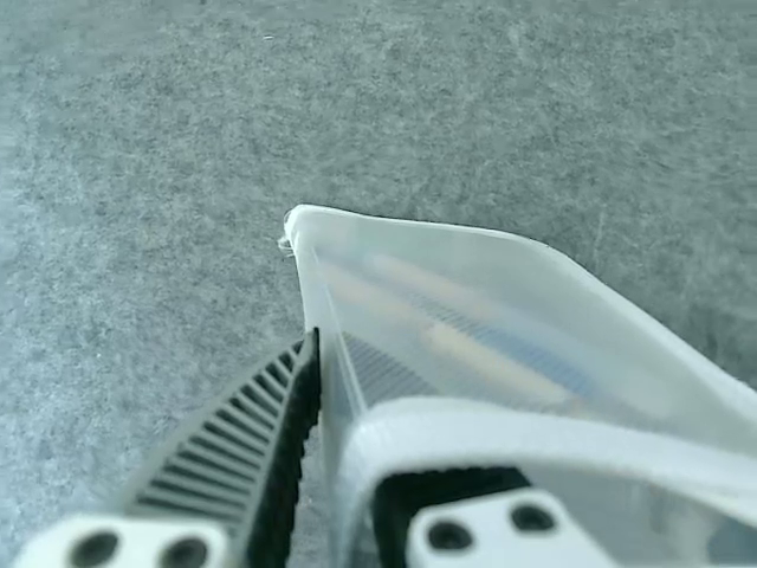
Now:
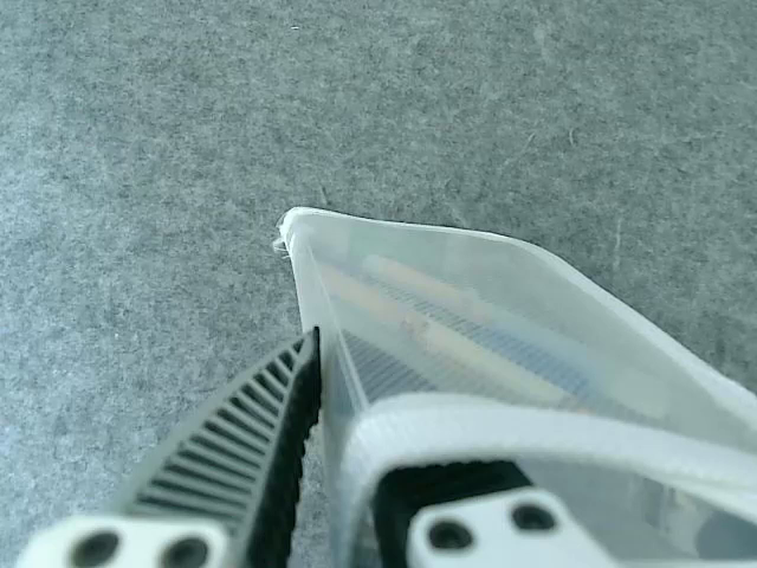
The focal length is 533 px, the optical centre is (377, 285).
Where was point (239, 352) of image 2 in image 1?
[225, 367]
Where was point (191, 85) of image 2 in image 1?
[165, 99]
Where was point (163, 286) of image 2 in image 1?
[145, 303]
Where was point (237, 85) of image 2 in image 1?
[211, 97]
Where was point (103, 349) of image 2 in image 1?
[86, 370]
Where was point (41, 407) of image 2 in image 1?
[25, 432]
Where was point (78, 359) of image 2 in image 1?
[60, 380]
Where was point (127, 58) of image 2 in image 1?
[100, 74]
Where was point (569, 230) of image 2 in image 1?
[553, 228]
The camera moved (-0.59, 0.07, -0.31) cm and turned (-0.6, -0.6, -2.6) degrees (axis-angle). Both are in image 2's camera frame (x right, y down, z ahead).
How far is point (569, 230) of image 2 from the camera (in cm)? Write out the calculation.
Match in image 1: (553, 228)
Lens distortion: small
With the camera's turn undone = (553, 228) rotated by (0.6, 0.6, 2.6) degrees = (562, 230)
Parallax in x = 562 - 569 = -7 px, too small to triangulate
Depth ~ 31.8 cm
